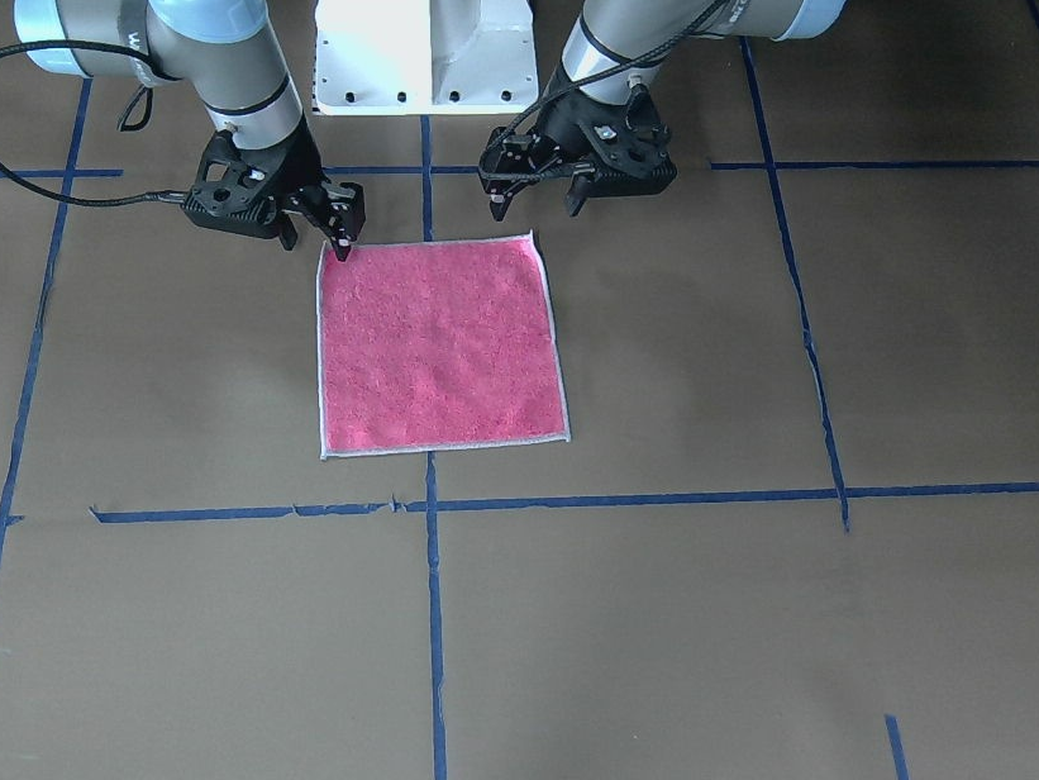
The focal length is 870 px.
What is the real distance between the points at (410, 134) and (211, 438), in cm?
42.0
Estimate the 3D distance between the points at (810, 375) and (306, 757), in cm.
61.7
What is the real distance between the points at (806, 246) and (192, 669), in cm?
76.6
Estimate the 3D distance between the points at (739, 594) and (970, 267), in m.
0.474
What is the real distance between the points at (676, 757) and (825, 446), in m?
0.342
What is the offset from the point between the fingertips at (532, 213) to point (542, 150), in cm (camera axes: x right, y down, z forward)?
0.4, -3.4, -9.8
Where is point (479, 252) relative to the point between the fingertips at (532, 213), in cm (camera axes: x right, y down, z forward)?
-5.4, 2.4, 8.7
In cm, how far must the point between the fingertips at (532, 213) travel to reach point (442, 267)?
12.6
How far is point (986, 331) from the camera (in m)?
0.944
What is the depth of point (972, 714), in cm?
77.9
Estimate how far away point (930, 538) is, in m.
0.844
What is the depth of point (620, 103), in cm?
69.0
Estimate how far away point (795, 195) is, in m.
1.009
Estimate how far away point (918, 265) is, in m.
0.973
